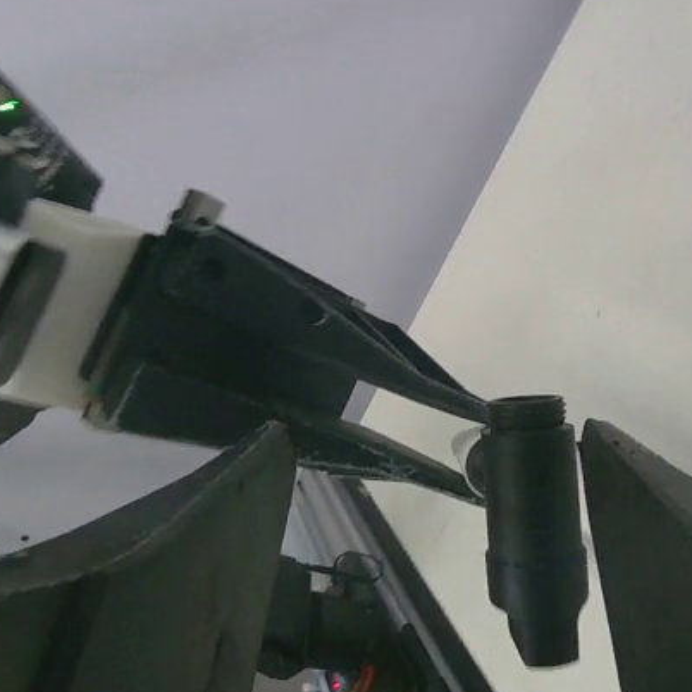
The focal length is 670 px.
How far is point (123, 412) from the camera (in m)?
0.20
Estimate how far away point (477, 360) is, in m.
0.65
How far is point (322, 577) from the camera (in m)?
0.64
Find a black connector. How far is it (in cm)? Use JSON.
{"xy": [536, 556], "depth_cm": 16.0}
